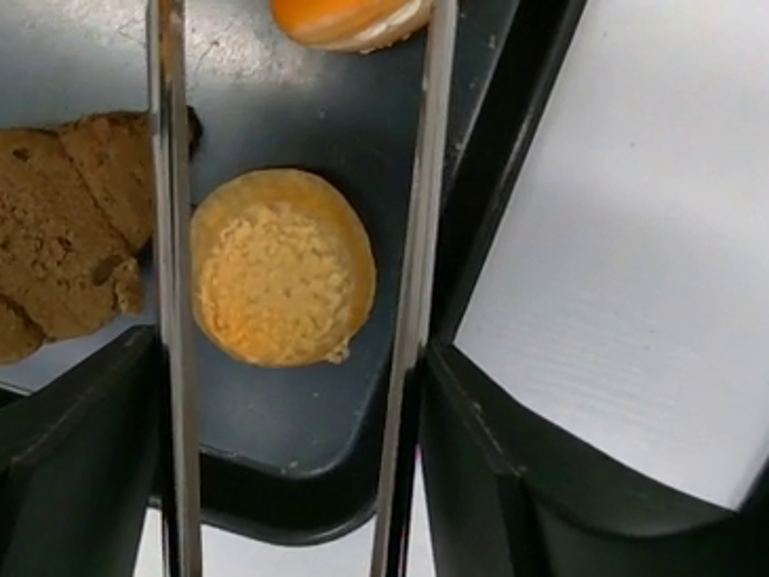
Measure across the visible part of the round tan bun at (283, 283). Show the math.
Physical size ≈ 6.4 cm
Opposite edges: (283, 169), (283, 365)
Size in the image = 365 - 169 = 196 px
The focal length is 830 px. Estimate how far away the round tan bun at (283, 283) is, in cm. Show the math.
Depth = focal length * physical size / size in the image = 830 * 6.4 / 196 = 27.1 cm
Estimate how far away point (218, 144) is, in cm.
29.0
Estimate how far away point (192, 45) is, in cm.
28.1
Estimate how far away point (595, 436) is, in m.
0.32
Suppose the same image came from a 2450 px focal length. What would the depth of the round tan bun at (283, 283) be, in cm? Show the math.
Depth = focal length * physical size / size in the image = 2450 * 6.4 / 196 = 80.0 cm
